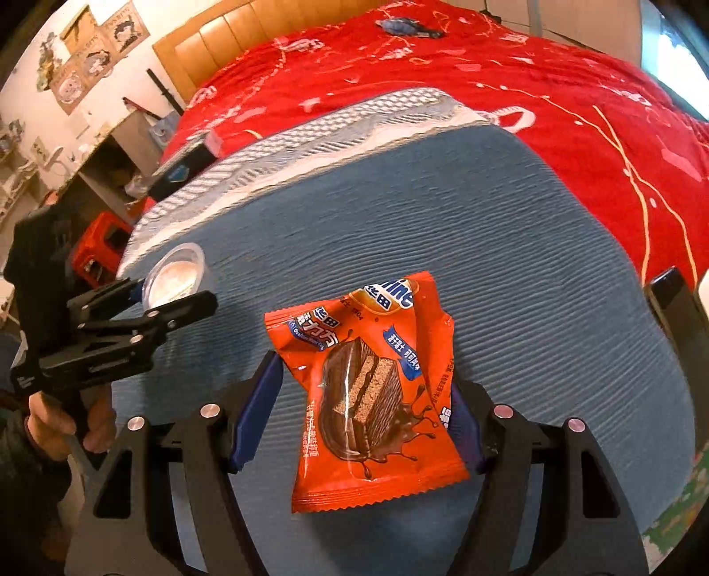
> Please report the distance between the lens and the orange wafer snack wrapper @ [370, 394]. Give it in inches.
~3.6 inches
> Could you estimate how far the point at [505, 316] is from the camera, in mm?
~154 millimeters
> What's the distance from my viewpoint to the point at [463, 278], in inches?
~7.1 inches
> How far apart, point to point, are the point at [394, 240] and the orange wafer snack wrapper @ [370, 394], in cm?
~15.0 centimeters
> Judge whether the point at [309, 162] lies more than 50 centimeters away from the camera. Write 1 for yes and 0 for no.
0
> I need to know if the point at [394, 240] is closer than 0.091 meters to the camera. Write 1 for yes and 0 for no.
0
